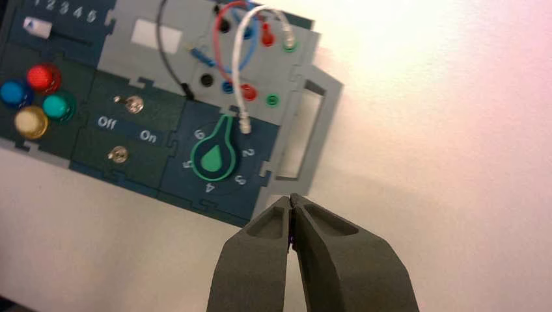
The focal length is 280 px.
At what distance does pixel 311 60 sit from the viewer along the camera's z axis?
27.3 cm

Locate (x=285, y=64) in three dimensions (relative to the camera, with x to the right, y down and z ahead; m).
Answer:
(0.011, -0.089, 0.275)

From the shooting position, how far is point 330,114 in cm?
27.4

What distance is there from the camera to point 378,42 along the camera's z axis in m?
0.355

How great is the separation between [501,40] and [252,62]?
0.322 m

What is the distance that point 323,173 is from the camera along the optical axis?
1.184 feet

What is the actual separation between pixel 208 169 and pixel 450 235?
31.6 cm

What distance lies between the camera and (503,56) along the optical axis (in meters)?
0.348

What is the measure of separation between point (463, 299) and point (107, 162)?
0.460 meters

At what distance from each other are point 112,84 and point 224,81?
0.390 feet

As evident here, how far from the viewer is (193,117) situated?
0.281 metres

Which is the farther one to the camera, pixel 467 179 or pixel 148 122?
pixel 467 179

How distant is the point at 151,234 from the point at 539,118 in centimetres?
52.4

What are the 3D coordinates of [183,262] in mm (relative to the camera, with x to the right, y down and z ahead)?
(-123, 147, 371)

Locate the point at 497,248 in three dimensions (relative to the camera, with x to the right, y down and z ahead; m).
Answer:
(0.285, 0.121, 0.351)

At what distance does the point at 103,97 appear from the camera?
0.285 meters

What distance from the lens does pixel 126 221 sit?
374 mm

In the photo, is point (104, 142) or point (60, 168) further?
point (60, 168)

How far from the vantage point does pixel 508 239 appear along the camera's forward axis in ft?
1.149

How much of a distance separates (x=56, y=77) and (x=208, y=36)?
0.540ft

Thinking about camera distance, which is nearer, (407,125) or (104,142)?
(104,142)
